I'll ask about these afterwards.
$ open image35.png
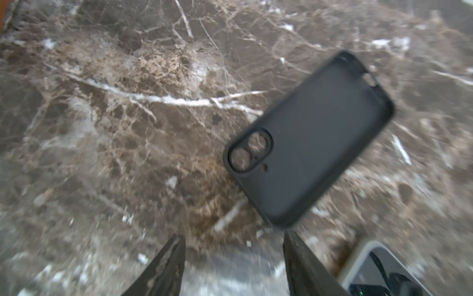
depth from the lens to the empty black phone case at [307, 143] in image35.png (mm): 136
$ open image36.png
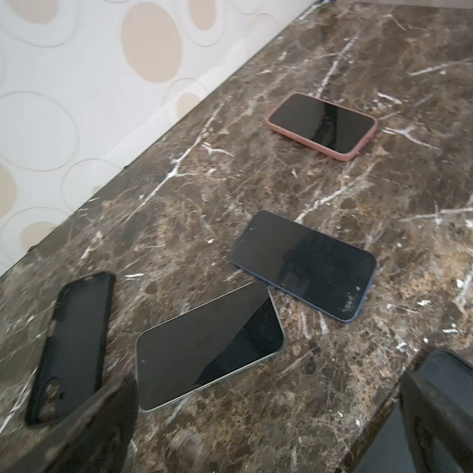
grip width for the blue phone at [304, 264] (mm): 69
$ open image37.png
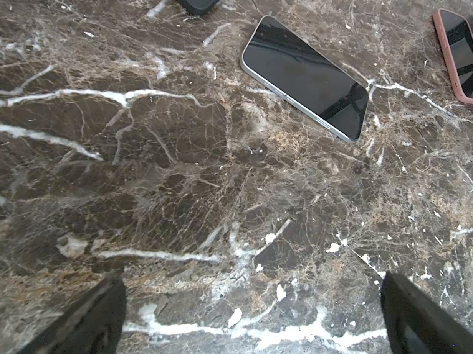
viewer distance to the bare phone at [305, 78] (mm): 268
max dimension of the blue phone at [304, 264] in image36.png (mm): 145
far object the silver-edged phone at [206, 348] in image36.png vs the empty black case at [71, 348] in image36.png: empty black case
